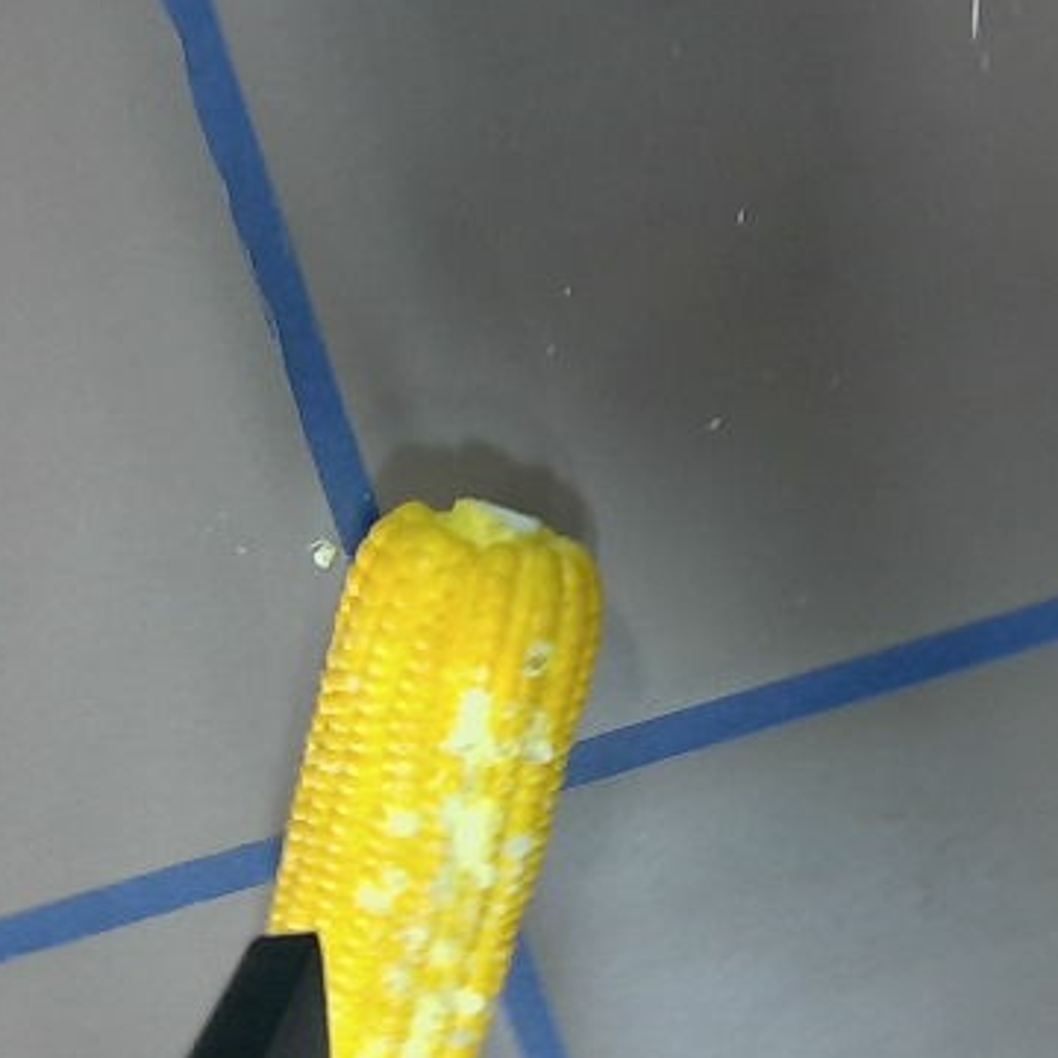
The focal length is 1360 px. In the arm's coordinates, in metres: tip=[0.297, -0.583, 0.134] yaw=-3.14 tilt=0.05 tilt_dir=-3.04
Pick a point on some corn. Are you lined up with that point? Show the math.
Corn: pixel (456, 674)
Going straight down, the gripper lands at: (653, 656)
Offset right in the image ≈ -0.039 m
Offset up in the image ≈ 0.010 m
Image right, in the arm's axes = (cos(yaw), sin(yaw)) = (cos(-3.14), sin(-3.14)) = (-1.000, -0.002)
Image up, in the arm's axes = (-sin(yaw), cos(yaw)) = (0.002, -1.000)
Move = offset right × image right + offset up × image up = -0.039 × (-1.000, -0.002) + 0.010 × (0.002, -1.000) = (0.039, -0.010) m
Target = tip + move = (0.297, -0.583) + (0.039, -0.010) = (0.336, -0.593) m
Distance to move = √(0.039² + (-0.010)²) = 0.040 m
Lined up (within 0.02 m)? 0.040 ≥ 0.02, so no
